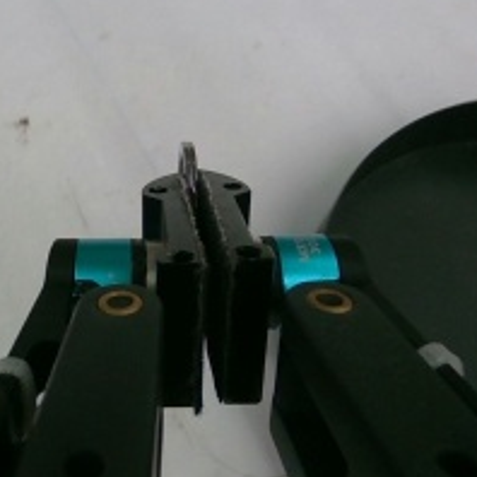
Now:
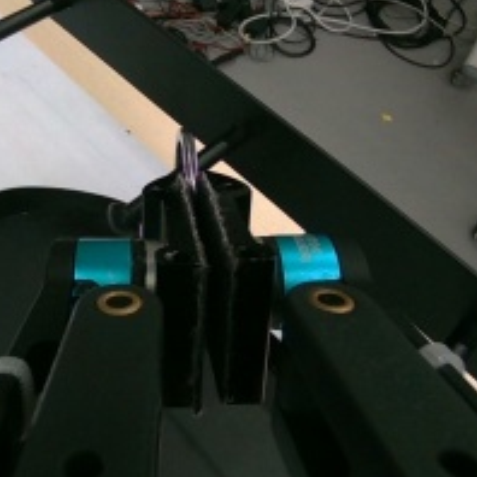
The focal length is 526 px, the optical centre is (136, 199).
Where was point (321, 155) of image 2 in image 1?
moved
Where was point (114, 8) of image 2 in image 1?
moved
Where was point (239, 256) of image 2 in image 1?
on the gripper
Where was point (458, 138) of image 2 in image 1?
out of view
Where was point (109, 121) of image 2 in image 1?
out of view
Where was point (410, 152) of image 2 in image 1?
out of view
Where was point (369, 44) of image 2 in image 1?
out of view
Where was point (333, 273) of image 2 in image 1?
on the gripper
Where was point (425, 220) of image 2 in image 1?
out of view
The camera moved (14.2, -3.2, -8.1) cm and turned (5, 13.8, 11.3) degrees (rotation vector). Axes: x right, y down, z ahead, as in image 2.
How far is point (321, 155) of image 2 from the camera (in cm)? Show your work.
Match in image 1: it moved, so can't triangulate
Depth ≈ 11.7 cm
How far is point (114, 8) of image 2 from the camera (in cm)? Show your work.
Match in image 1: it moved, so can't triangulate
Depth ≈ 14.1 cm
